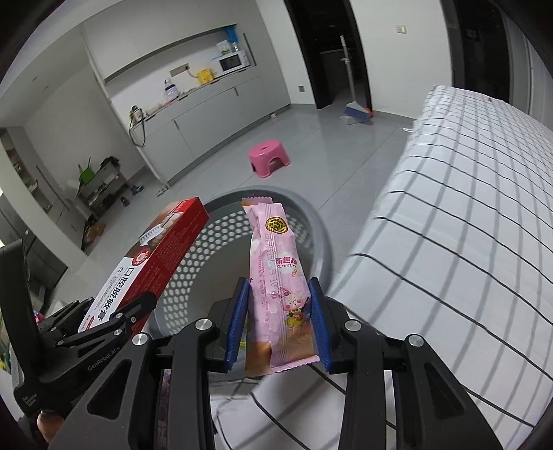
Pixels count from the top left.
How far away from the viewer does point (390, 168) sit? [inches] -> Roughly 52.6in.
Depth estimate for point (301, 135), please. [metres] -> Looks like 2.005m.
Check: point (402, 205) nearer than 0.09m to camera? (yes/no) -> no
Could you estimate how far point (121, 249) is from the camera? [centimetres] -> Around 169.9cm.
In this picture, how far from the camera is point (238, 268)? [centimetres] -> Roughly 41.1cm from the viewpoint.
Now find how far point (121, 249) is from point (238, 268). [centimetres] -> It comes to 197.5cm.
